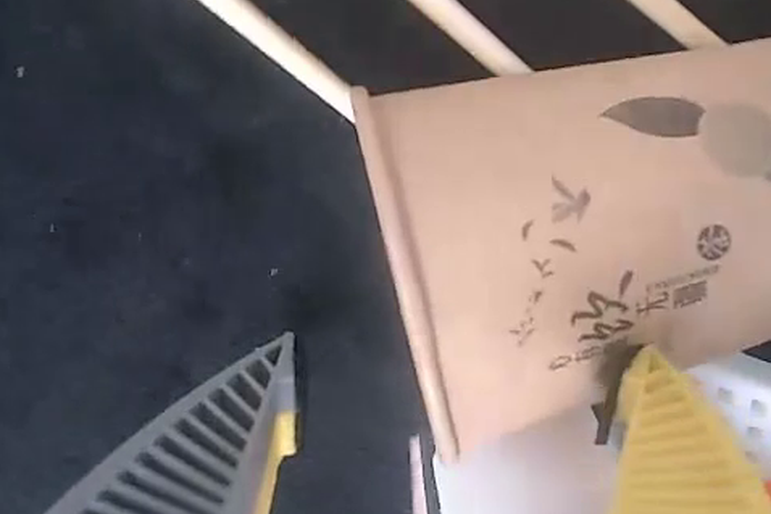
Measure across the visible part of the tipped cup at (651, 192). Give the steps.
Actual span ≈ 6.4 cm
Opposite edges: (619, 61), (694, 363)
Span in the image = √((694 − 619)² + (363 − 61)²) = 311 px
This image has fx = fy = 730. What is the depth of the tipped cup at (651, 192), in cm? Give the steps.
Distance = focal length × actual span / span in the image = 730 × 6.4 / 311 = 15.0 cm
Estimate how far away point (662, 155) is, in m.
0.15
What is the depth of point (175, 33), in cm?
15.6
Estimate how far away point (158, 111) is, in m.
0.16
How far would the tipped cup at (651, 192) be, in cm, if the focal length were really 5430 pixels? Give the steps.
Distance = focal length × actual span / span in the image = 5430 × 6.4 / 311 = 111.7 cm
